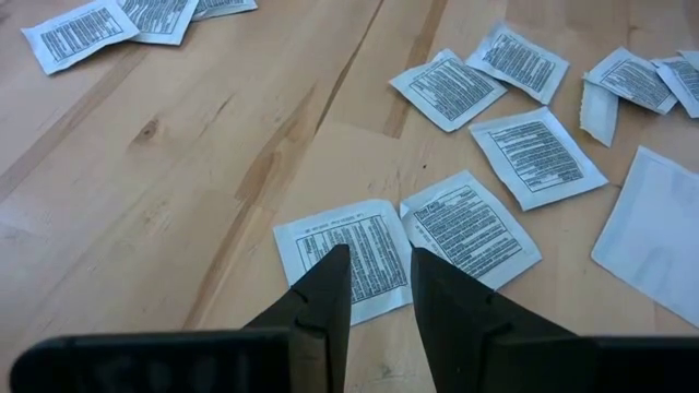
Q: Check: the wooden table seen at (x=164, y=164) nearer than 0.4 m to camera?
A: yes
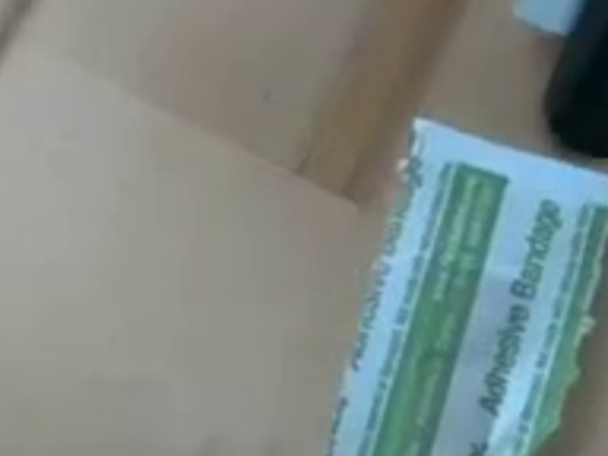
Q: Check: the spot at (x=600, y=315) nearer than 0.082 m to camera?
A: no
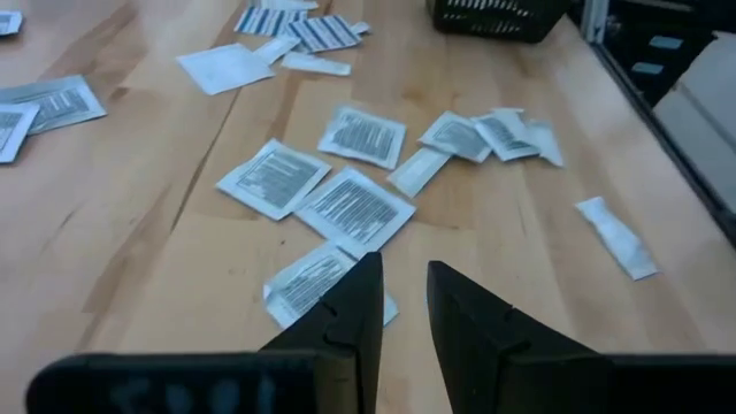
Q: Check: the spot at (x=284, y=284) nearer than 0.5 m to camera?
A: yes
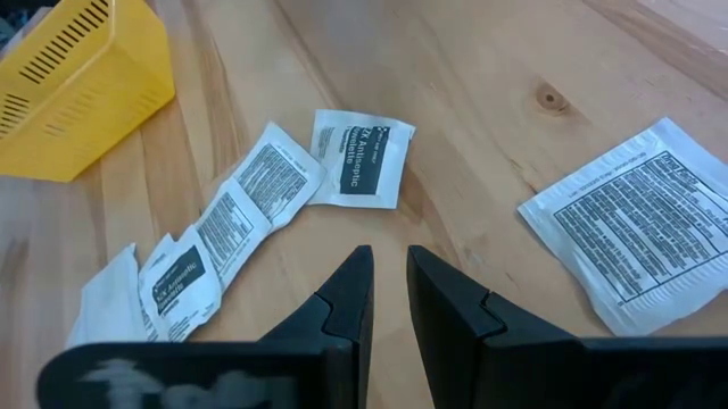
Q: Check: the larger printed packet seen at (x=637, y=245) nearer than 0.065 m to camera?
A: no
